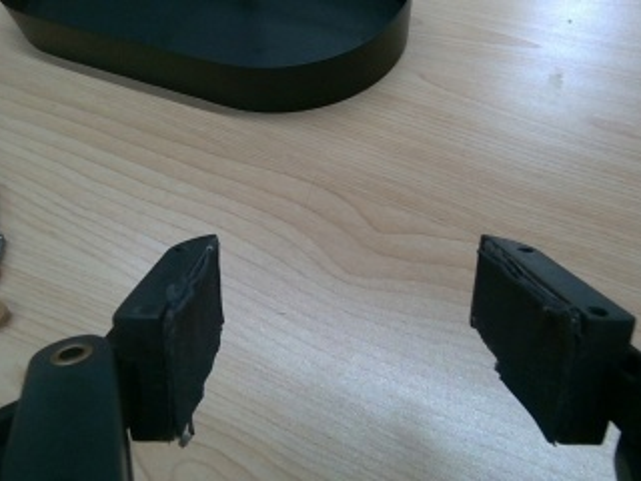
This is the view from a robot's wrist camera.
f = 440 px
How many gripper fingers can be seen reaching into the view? There are two gripper fingers.
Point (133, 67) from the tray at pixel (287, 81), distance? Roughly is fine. 0.10 meters.
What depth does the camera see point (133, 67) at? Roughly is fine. 0.26 meters.
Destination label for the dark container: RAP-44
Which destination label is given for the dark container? The dark container's destination label is RAP-44.
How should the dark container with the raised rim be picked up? Grip it by the rim
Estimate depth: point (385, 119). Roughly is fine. 0.23 meters.
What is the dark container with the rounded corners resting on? A light wood-grain surface
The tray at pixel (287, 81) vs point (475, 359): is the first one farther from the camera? Yes.
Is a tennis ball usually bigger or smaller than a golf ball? Bigger
